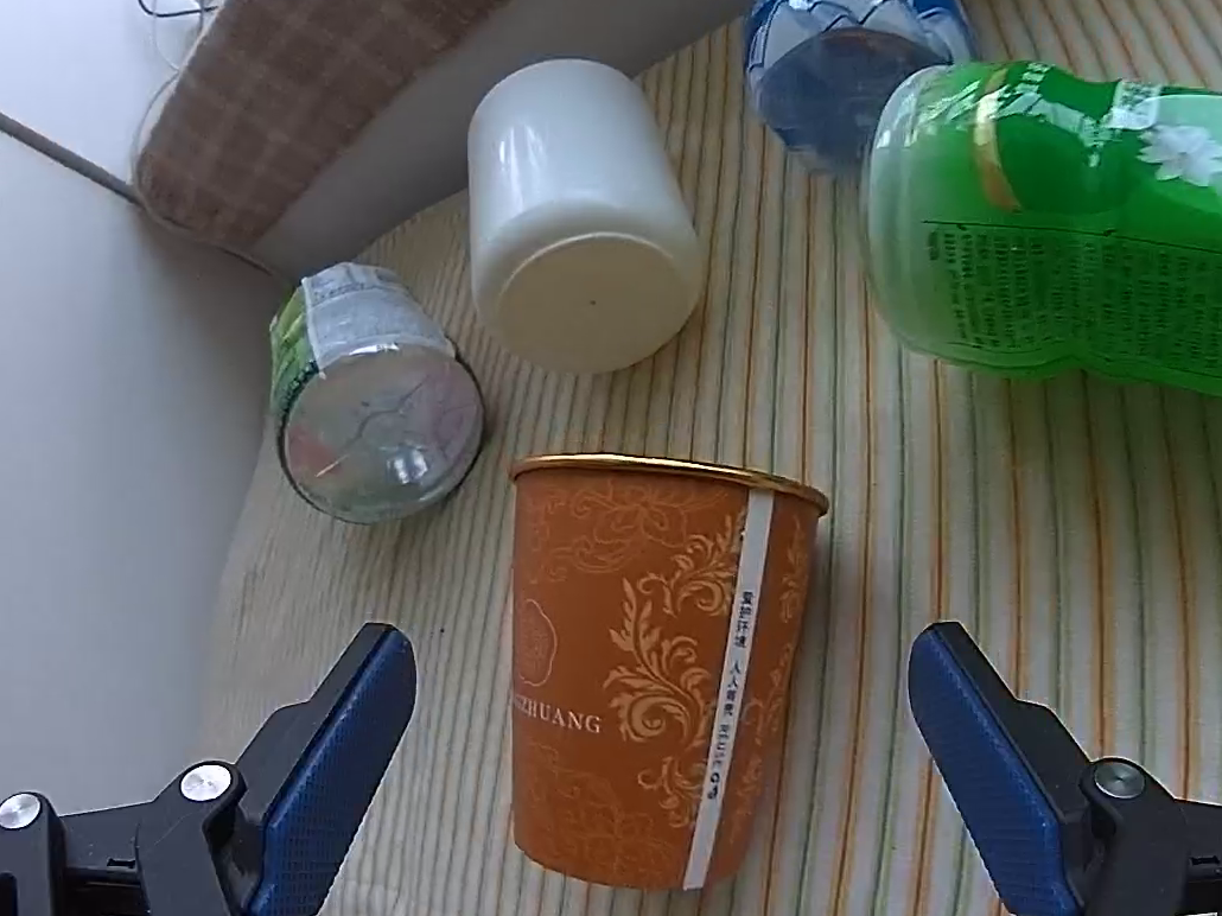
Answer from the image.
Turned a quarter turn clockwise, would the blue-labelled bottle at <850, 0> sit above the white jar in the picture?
No
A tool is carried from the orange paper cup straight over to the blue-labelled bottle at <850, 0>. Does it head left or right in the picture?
Right
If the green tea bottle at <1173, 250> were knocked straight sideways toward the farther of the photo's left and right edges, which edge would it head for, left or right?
Left
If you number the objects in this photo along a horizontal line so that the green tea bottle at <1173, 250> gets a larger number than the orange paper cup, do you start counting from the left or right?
Left
